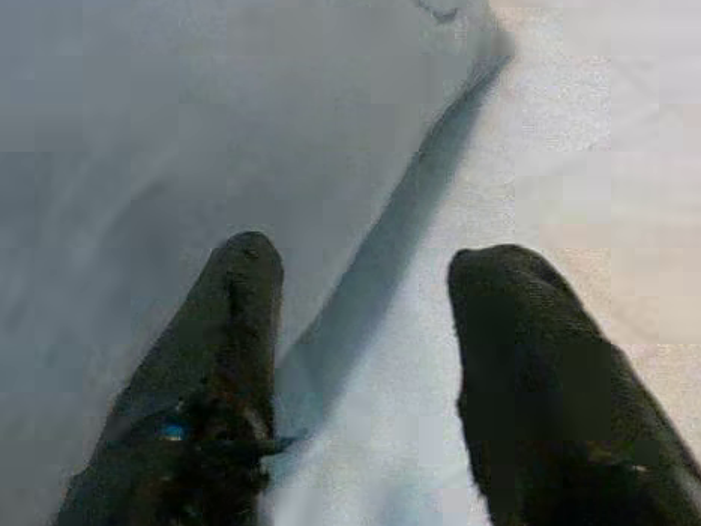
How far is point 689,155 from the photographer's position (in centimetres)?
25.2

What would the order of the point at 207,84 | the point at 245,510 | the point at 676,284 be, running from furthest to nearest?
the point at 676,284 > the point at 207,84 > the point at 245,510

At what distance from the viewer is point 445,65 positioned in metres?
0.264

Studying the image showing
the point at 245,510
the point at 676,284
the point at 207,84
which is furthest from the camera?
the point at 676,284

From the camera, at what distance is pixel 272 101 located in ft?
0.583

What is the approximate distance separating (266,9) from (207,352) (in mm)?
141

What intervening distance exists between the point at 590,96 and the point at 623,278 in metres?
0.110

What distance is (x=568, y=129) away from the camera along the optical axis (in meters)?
0.281

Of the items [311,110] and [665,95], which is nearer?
[311,110]

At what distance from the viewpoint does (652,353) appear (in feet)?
0.668

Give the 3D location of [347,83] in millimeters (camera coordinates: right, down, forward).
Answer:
(-1, -61, 204)

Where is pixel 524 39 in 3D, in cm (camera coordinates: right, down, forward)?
(9.9, -12.6, 33.9)

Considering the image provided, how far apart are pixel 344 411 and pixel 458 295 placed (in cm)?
13.5

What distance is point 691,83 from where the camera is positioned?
27.9 centimetres

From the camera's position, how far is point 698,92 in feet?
0.901

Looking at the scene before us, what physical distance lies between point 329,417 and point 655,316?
0.117 meters

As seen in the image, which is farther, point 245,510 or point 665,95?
point 665,95

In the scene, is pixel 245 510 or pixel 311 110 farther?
pixel 311 110

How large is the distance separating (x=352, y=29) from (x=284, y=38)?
0.104 ft

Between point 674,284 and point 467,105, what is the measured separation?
0.140 m

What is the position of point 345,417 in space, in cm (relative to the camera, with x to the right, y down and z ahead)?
(-0.2, 5.4, 21.7)

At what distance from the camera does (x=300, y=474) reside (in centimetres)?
20.9

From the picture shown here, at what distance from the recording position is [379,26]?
21.7 centimetres
